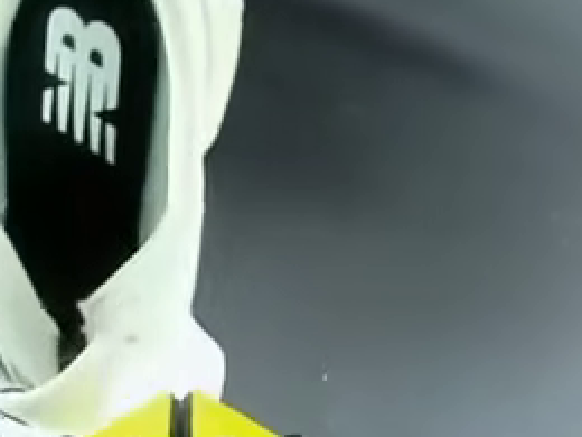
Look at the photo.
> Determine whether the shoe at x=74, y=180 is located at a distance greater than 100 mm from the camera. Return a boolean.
True
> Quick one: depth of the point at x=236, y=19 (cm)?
I'd say 20.2 cm.
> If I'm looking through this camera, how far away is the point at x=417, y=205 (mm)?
Roughly 225 mm.
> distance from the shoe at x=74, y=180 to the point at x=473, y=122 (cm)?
~18.6 cm
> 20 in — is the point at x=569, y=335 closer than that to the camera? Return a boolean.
True
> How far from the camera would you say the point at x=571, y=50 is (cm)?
The camera is 22.1 cm from the point at x=571, y=50.
